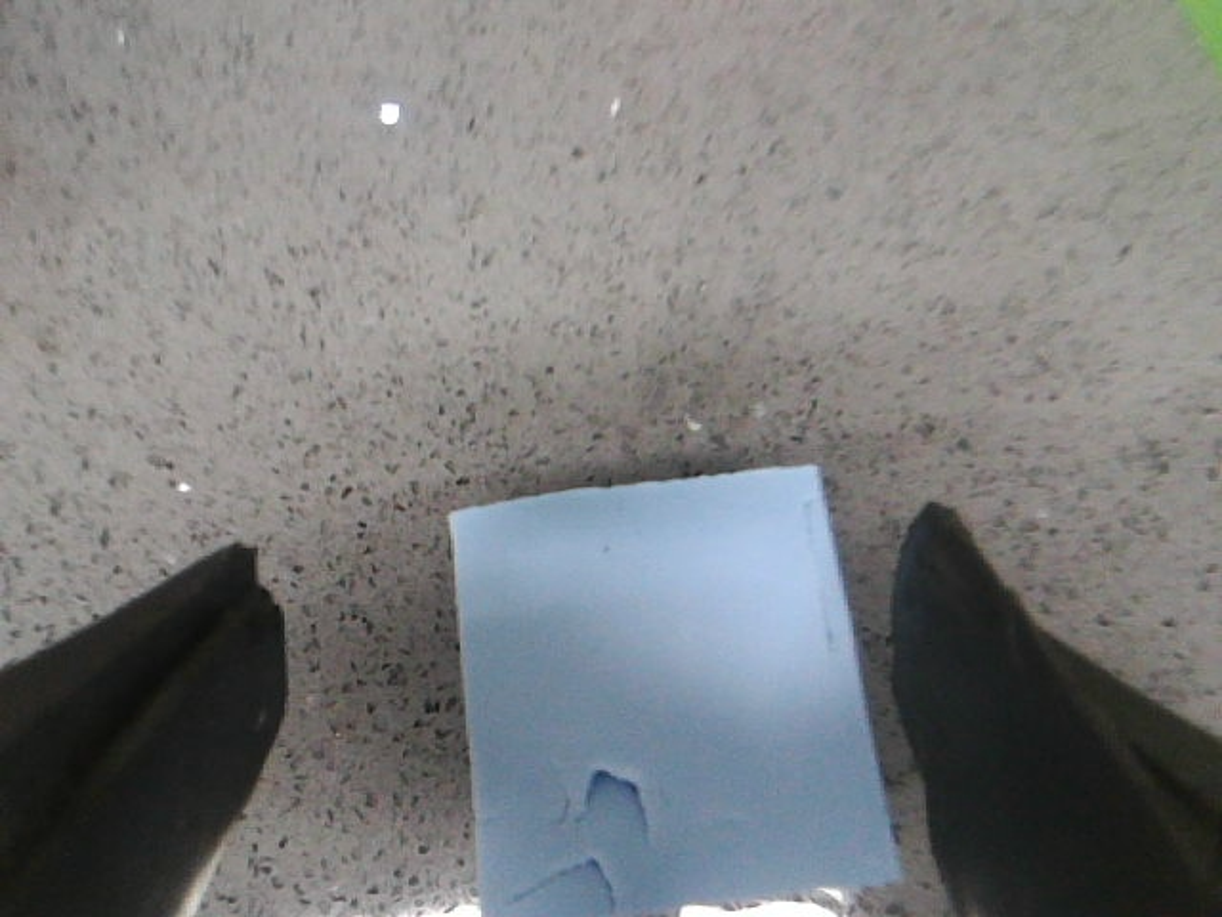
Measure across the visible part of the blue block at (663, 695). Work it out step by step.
True size ≈ 5.8 cm
Edges: (469, 716), (858, 674)
Size in the image = sqrt((858 - 469)^2 + (716 - 674)^2) = 391 px
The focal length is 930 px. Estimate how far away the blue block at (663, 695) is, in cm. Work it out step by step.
Depth = focal length * true size / size in the image = 930 * 5.8 / 391 = 13.8 cm
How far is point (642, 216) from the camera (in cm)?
23.0
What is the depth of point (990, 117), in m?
0.24
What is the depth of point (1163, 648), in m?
0.20
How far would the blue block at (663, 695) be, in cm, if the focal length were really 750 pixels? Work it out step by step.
Depth = focal length * true size / size in the image = 750 * 5.8 / 391 = 11.1 cm
